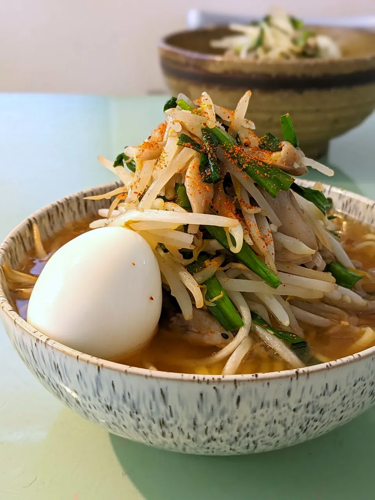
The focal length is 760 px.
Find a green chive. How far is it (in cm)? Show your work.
Location: (245, 256)
Endpoints: (205, 225), (278, 284)
Apparent size = √((278 − 205)² + (284 − 225)²) = 94 px
Actual size ≈ 3.4 cm
Depth = focal length × actual size / apparent size = 760 × 3.4 / 94 = 27.5 cm
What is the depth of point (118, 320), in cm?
25.3
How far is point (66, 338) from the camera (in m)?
0.25
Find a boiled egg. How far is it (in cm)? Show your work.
Location: (99, 294)
Endpoints: (42, 332), (155, 257)
Apparent size = √((155 − 42)² + (332 − 257)²) = 136 px
Actual size ≈ 4.5 cm
Depth = focal length × actual size / apparent size = 760 × 4.5 / 136 = 25.1 cm
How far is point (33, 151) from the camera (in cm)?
54.2
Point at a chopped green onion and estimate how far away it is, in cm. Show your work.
Location: (253, 165)
Endpoints: (206, 128), (287, 189)
Apparent size = √((287 − 206)² + (189 − 128)²) = 101 px
Actual size ≈ 3.7 cm
Depth = focal length × actual size / apparent size = 760 × 3.7 / 101 = 27.8 cm
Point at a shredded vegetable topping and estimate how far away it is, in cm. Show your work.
Location: (276, 40)
Endpoints: (212, 40), (334, 42)
Apparent size = √((334 − 212)² + (42 − 40)²) = 122 px
Actual size ≈ 9.9 cm
Depth = focal length × actual size / apparent size = 760 × 9.9 / 122 = 61.7 cm
